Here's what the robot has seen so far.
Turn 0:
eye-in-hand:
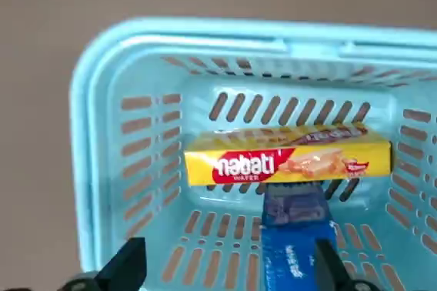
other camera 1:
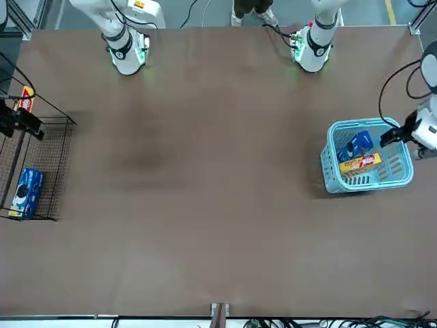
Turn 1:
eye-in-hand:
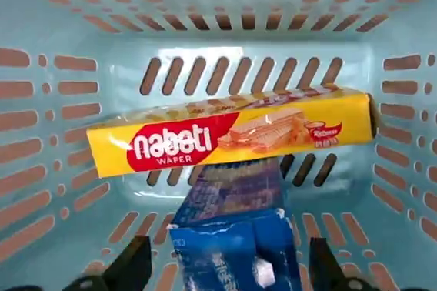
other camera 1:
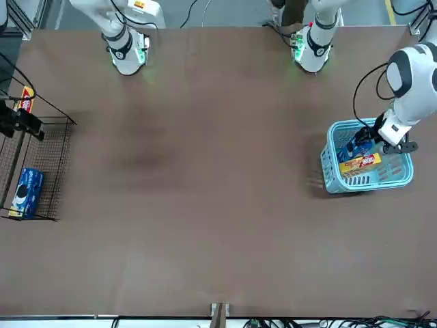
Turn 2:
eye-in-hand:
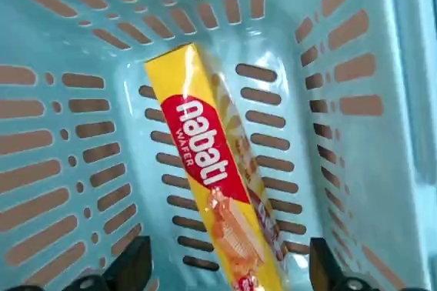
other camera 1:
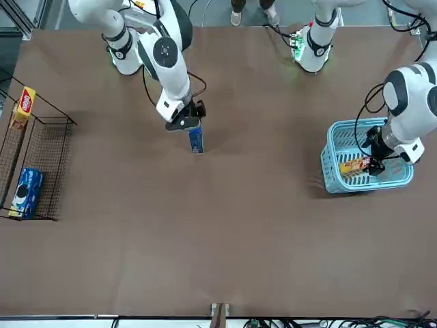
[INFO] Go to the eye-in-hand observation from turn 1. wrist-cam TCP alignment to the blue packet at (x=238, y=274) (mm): right: 5, down: 5
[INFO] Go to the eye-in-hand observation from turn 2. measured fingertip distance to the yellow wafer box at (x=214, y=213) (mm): 44
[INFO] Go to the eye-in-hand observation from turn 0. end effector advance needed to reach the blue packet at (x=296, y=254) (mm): 59
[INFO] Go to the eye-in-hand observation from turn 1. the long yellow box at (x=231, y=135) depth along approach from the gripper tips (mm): 56
